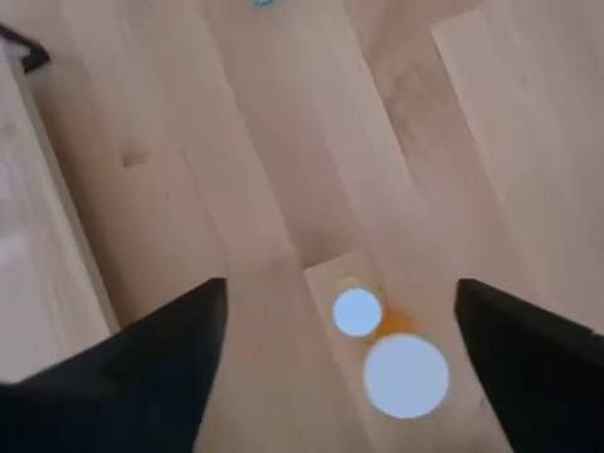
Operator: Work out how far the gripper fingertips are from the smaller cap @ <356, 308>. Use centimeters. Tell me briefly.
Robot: Approximately 12.0 centimetres.
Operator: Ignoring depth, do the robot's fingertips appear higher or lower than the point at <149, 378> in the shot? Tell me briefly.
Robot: The robot's fingertips are higher in the shot.
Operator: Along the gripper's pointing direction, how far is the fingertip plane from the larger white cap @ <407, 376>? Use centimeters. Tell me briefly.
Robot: 8.1 centimetres.
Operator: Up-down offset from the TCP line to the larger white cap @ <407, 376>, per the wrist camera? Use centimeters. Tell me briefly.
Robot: 9.8 centimetres down in the wrist view.
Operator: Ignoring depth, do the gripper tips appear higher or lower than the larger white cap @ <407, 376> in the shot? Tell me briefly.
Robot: In the shot, the gripper tips appear higher than the larger white cap @ <407, 376>.
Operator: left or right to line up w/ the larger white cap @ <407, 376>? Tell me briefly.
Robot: Right, no doubt.
